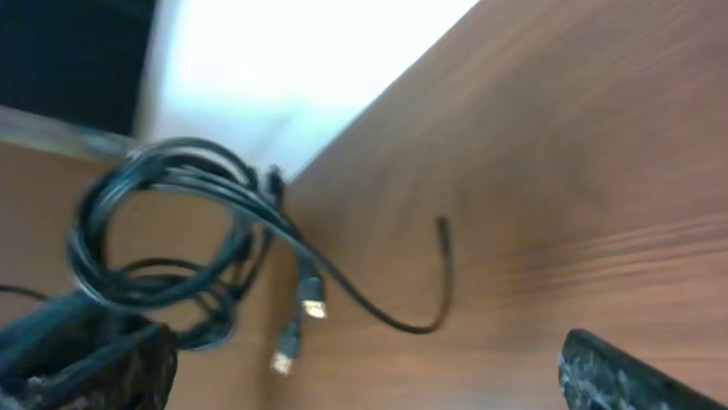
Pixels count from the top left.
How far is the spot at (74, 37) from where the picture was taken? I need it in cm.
88.1 centimeters.
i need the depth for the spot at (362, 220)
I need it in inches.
29.2 inches.
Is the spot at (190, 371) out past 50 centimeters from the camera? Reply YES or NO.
YES.
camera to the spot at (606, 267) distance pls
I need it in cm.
35.1 centimeters.
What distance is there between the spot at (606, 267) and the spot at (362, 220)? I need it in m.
0.450 meters.
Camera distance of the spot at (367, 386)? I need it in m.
0.626 meters.
